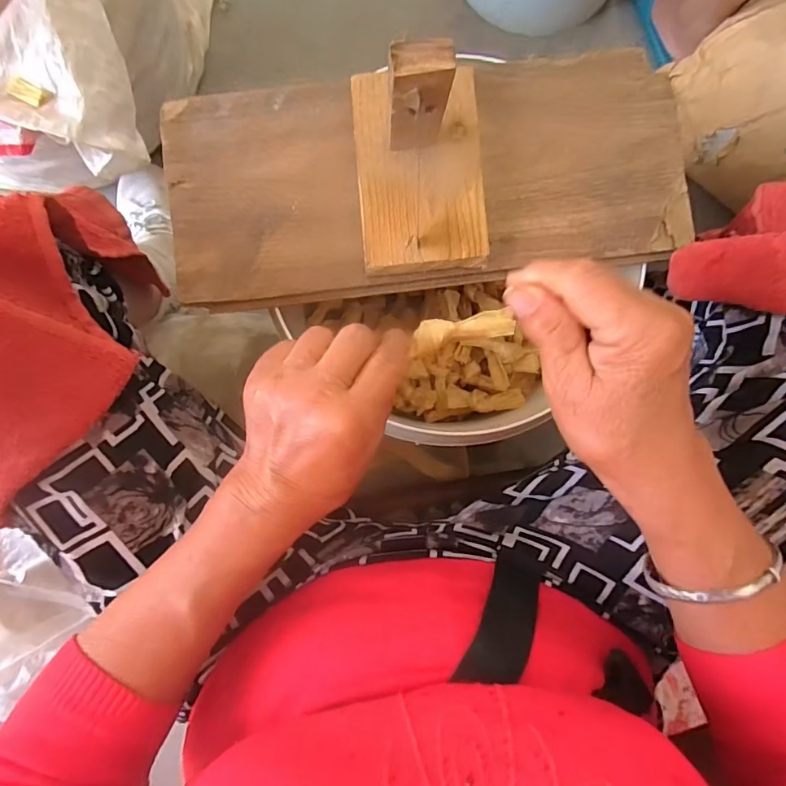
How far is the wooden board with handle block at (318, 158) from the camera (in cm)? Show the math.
Edges: (170, 208), (679, 144)
Real size ≈ 33.0 cm
Apparent size = √((679 - 170)² + (208 - 144)²) = 513 px
Focal length ≈ 490 px
Depth = focal length × real size / apparent size = 490 × 33.0 / 513 = 31.5 cm
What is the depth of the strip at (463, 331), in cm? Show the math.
Edges: (411, 345), (515, 319)
Real size ≈ 6.5 cm
Apparent size = √((515 - 411)² + (345 - 319)²) = 107 px
Depth = focal length × real size / apparent size = 490 × 6.5 / 107 = 29.8 cm
